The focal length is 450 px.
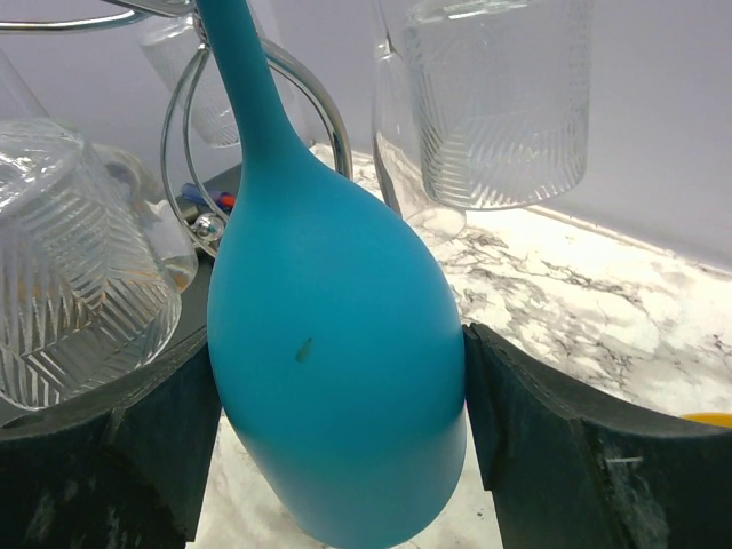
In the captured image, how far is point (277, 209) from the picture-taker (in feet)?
0.317

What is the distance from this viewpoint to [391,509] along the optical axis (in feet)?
0.405

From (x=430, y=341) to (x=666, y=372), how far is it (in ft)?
1.123

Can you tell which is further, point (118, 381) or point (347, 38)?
point (347, 38)

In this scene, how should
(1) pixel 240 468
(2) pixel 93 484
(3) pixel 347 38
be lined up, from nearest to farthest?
(2) pixel 93 484
(1) pixel 240 468
(3) pixel 347 38

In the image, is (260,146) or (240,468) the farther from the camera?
(240,468)

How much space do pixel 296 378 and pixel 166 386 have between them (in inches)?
1.18

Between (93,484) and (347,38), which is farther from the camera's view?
(347,38)

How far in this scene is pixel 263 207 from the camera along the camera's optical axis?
0.097 m

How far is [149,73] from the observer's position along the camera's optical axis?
630 millimetres

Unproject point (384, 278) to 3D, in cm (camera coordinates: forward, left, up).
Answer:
(10.2, -0.3, 0.0)

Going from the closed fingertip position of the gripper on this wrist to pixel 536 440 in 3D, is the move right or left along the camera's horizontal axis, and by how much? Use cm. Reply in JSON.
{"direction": "right", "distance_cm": 4.1}

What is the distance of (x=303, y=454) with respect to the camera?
0.353 feet

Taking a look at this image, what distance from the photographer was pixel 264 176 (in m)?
0.095

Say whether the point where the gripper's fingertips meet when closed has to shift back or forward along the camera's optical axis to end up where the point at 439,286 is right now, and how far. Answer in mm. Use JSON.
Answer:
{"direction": "back", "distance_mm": 34}

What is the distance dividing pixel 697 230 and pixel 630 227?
6.2cm

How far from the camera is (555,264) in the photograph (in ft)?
1.549

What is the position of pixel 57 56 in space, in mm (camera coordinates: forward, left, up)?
(552, 389, 276)

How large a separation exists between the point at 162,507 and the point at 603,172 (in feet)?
1.675

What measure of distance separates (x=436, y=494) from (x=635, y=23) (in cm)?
42.9

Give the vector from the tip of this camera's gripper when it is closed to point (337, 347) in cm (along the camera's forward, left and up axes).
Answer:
(-5.1, 0.1, 0.4)

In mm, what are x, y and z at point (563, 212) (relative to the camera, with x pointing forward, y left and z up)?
(535, -232, 79)

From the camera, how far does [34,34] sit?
53.1 cm

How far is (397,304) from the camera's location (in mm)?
103

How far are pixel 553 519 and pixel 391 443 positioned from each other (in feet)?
0.126

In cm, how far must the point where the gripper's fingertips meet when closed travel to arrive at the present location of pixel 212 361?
4.8

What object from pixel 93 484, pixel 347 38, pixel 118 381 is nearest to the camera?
pixel 93 484
